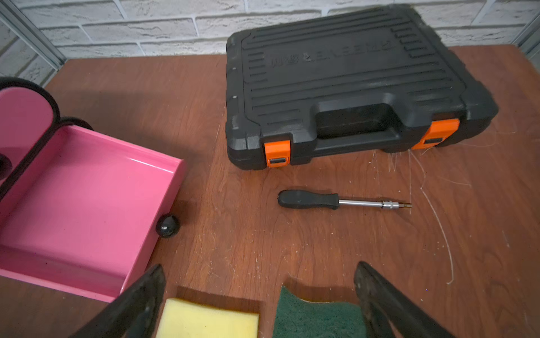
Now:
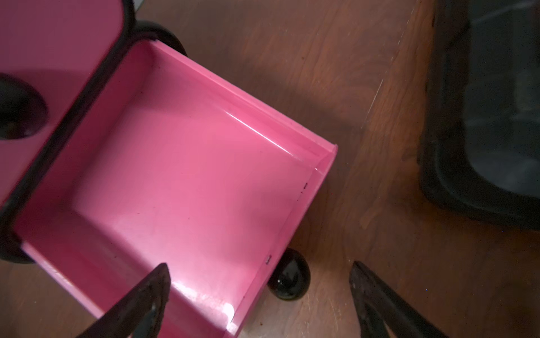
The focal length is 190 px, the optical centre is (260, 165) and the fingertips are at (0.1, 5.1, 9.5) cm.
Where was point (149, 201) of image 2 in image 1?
[72, 220]
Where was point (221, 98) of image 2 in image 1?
[120, 150]
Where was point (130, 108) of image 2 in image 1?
[50, 167]
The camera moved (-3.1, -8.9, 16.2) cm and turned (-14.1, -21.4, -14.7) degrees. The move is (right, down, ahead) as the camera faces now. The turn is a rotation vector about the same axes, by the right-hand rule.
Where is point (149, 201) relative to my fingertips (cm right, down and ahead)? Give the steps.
Same point in image 1: (72, 220)
Lens distortion: small
Without the rotation = (72, 220) rotated by (14.1, 21.4, 14.7) degrees = (179, 135)
Disparity in y = 135 - 201 = -66 px
Pixels from centre = 135 - 165 = -30 px
Depth = (focal length * move down - pixels from centre * move ahead) / disparity = (190 * (-8.9) - (-30) * 16.2) / (-66) = (-1691 - (-486)) / (-66) = -1205 / (-66) = 18.3 cm
Right of the camera: about -10.7 cm
Down from the camera: about 3.2 cm
Offset = (right, down, depth) - fingertips = (-10.7, 3.2, 18.3) - (0.1, 5.1, 9.5) = (-10.8, -1.9, 8.8) cm
Would closing now pinch that exact spot? no
